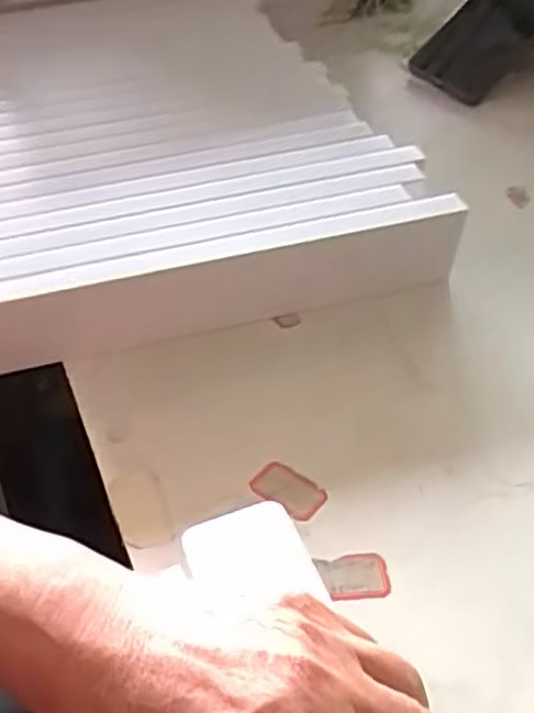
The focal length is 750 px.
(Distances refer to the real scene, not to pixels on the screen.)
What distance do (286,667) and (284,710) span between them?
14mm

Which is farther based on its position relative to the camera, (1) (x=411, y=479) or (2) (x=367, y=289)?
(2) (x=367, y=289)

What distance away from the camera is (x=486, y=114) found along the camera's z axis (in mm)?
623

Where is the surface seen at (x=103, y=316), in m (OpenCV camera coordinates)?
(-0.093, -0.020, 0.424)

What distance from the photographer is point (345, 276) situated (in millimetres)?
448

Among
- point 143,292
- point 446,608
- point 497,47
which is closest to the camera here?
point 446,608

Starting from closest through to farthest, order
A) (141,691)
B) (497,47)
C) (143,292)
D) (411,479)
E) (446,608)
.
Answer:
(141,691) → (446,608) → (411,479) → (143,292) → (497,47)

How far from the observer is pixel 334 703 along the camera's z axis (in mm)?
216

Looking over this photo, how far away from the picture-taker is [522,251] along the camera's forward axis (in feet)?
1.644

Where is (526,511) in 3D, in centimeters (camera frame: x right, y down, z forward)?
(12.4, 7.7, 36.5)

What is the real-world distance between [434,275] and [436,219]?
38 millimetres

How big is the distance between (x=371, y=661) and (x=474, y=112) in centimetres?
48.7

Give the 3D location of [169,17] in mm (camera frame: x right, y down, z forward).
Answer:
(-85, -277, 672)

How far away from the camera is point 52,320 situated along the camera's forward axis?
41.6 centimetres

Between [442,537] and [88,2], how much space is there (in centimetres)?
52.8

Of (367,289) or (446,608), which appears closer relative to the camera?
(446,608)

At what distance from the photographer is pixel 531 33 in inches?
24.64

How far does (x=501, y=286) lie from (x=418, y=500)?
16.4 cm

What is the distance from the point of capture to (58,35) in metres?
0.684

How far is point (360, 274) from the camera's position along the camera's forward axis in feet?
1.476

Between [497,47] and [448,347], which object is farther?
[497,47]

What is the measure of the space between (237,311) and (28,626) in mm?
258

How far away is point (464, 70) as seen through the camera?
0.638m
